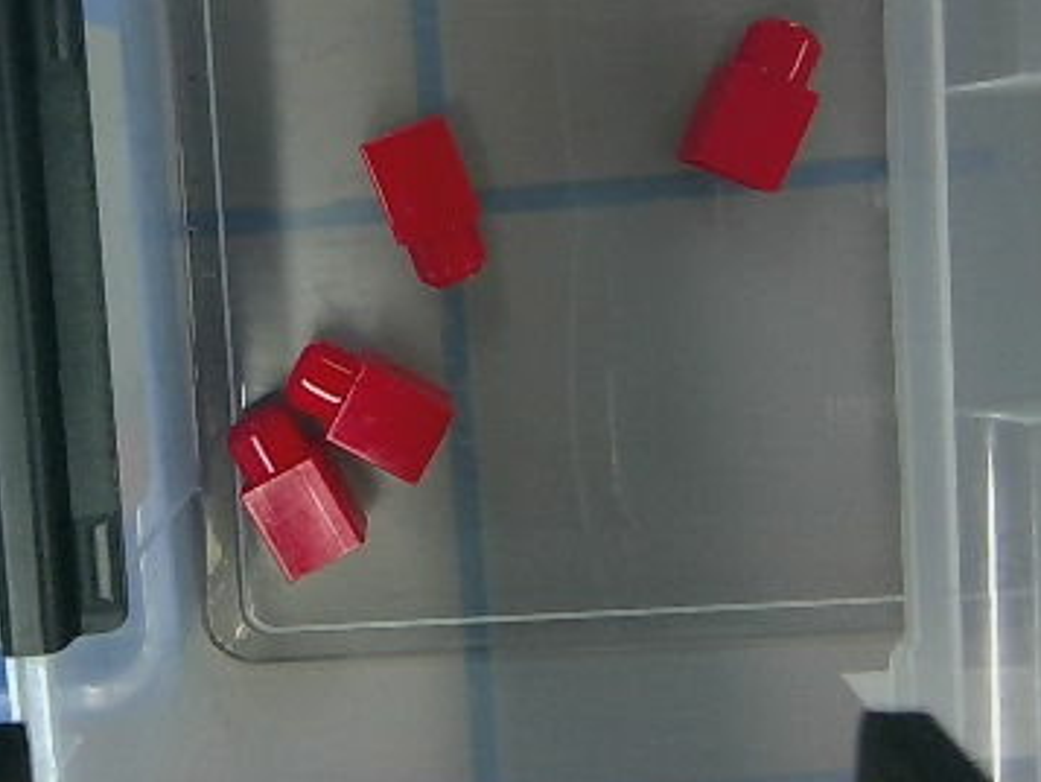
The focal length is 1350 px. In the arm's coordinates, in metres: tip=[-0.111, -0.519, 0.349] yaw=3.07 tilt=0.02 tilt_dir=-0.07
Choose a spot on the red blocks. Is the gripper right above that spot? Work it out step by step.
Red blocks: at (380, 412)
Spot straight below the gripper: (388, 319)
Offset right in the picture ≈ -0.004 m
Offset up in the picture ≈ -0.029 m
Picture right, in the arm's axes = (cos(yaw), sin(yaw)) = (cos(3.07), sin(3.07)) = (-0.997, 0.072)
Picture up, in the arm's axes = (-sin(yaw), cos(yaw)) = (-0.072, -0.997)
Move = offset right × picture right + offset up × picture up = -0.004 × (-0.997, 0.072) + (-0.029) × (-0.072, -0.997) = (0.006, 0.029) m
New position = tip + move = (-0.111, -0.519) + (0.006, 0.029) = (-0.105, -0.490) m
Length of the move = √(0.006² + 0.029²) = 0.030 m
Lined up (within 0.02 m)? 0.030 ≥ 0.02, so no
